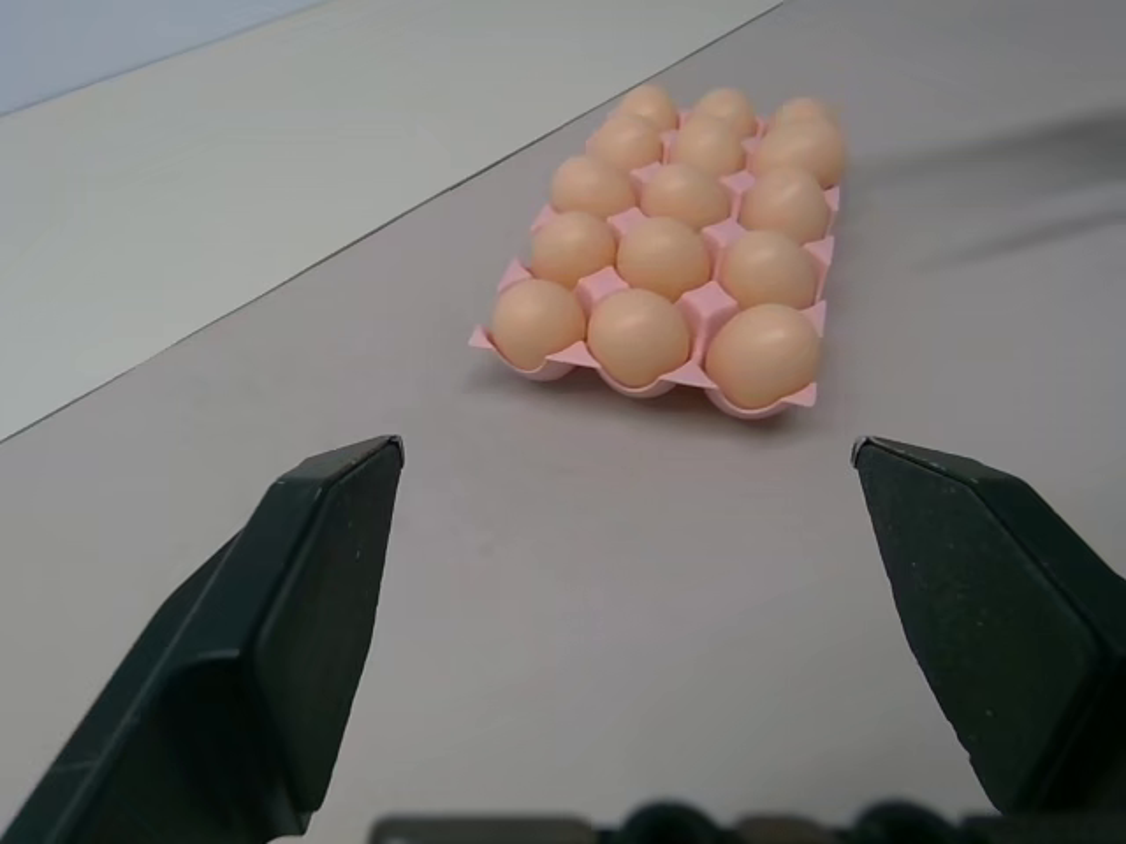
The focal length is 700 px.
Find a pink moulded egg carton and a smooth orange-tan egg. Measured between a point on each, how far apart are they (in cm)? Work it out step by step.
Pink moulded egg carton: pixel (706, 306), depth ≈ 27.9 cm
Smooth orange-tan egg: pixel (537, 315), depth ≈ 27.2 cm
Difference across the image ≈ 6.8 cm
Depth difference = 27.9 - 27.2 = 0.7 cm
Total distance = √(difference across the image² + depth difference²) = √(6.8² + 0.7²) = 6.8 cm
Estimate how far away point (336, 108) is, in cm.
50.9
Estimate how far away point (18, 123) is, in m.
0.523
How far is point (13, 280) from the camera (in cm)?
38.0
